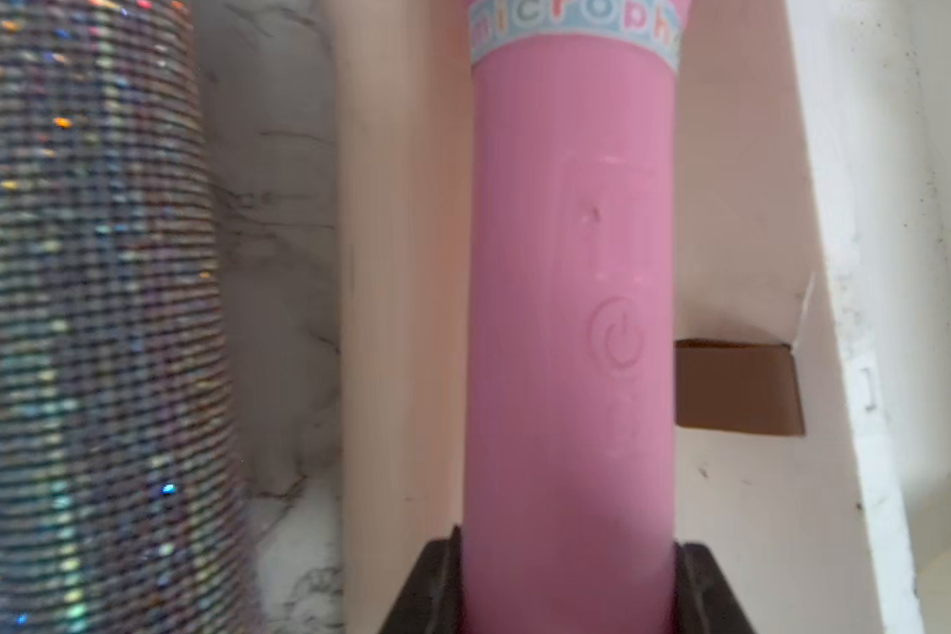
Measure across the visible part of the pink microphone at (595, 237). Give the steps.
Real span ≈ 2.9 cm
Edge pixels: (472, 237), (673, 237)
Span in pixels = 673 − 472 = 201 px
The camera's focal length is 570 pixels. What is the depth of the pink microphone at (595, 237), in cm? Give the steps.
Depth = focal length × real span ÷ span in pixels = 570 × 2.9 ÷ 201 = 8.2 cm
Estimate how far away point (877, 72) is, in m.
0.23
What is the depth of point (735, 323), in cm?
13.8
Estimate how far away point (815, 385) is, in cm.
12.3
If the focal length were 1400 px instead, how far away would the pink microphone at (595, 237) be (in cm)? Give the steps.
Depth = focal length × real span ÷ span in pixels = 1400 × 2.9 ÷ 201 = 20.2 cm
